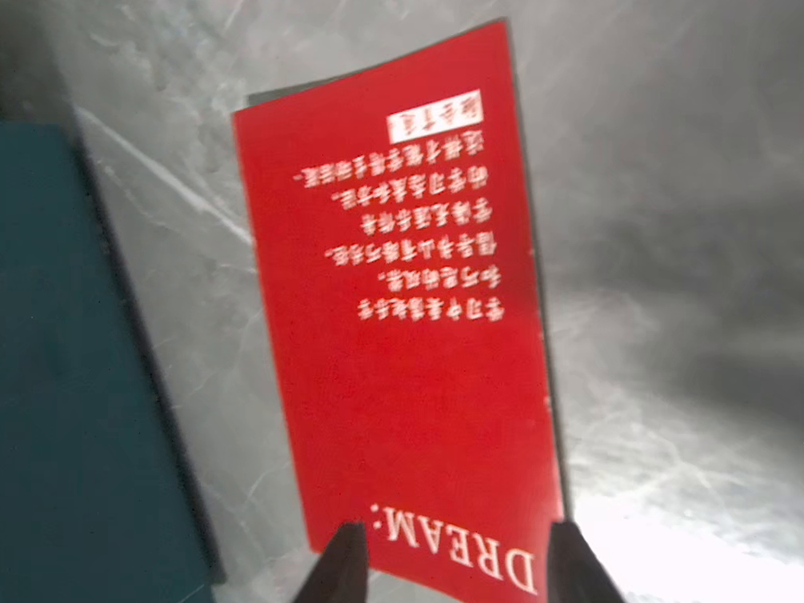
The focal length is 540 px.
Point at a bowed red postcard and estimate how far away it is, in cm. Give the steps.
Pixel: (380, 161)
Endpoints: (370, 69), (434, 588)
Span in pixels = √((434 − 370)² + (588 − 69)²) = 523 px
True span ≈ 14.1 cm
Distance = focal length × true span / span in pixels = 540 × 14.1 / 523 = 14.6 cm
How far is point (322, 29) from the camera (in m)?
0.155
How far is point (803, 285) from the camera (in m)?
0.096
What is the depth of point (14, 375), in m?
0.201
